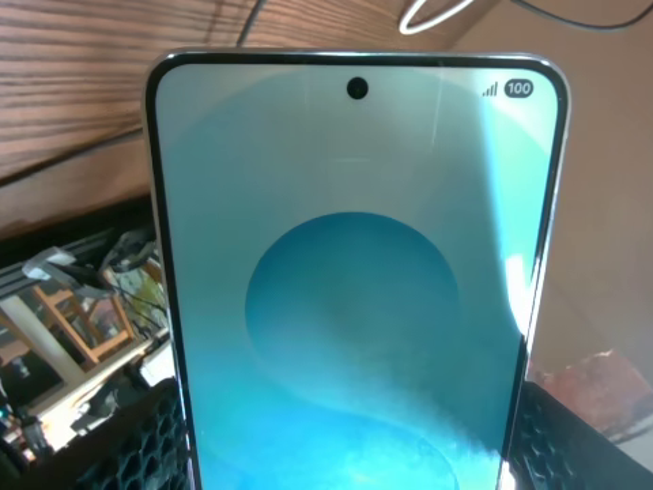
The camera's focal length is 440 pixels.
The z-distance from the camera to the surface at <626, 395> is 88 centimetres.
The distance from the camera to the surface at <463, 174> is 7 centimetres.
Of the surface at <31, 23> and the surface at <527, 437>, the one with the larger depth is the surface at <31, 23>.
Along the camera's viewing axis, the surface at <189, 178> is 8 centimetres out.
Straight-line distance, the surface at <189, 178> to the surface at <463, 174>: 5 centimetres.
